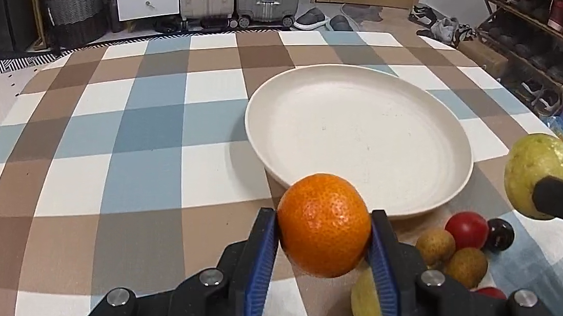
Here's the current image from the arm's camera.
> If objects are stored in an array ordered by image column, with index 0 at the left, which gets index 0: the red fruit located at column 468, row 230 or the orange located at column 323, row 218?
the orange
> In image terms, which way, right or left, should the gripper shift to go from the orange located at column 323, row 218 over to the green-yellow fruit located at column 537, row 155?
right
> Plotting raw top-origin pixel (x, y) centers on a standard y-up chart, which point sits nearer the chart's top, the orange located at column 323, row 218 or the green-yellow fruit located at column 537, row 155?
the orange
> Sweeping upward from the bottom border of the picture, would the orange located at column 323, row 218 be reached before the green-yellow fruit located at column 537, row 155?
yes
> Would the test x > width / 2 evaluate to true for the red fruit located at column 468, row 230?
yes
